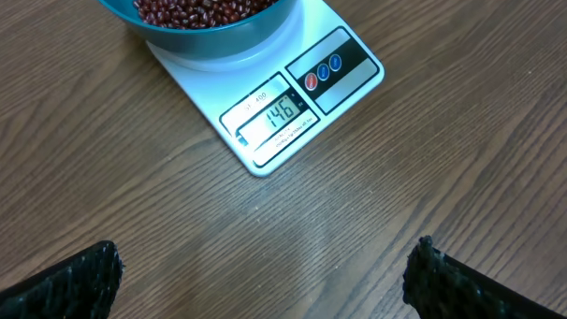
### How far is the display at <279, 113> beyond where the jaws currently end, along the gripper axis?
About 17.6 centimeters.

### How far is the white scale at <270, 93> beyond where the jaws currently end, along the gripper axis?
About 18.5 centimeters.

### How far is the blue bowl at <223, 41> beyond where the jaws currently end, along the gripper axis?
About 14.2 centimeters.

### Does the end effector have to travel left to line up with the blue bowl at <223, 41>? Yes or no?
Yes.

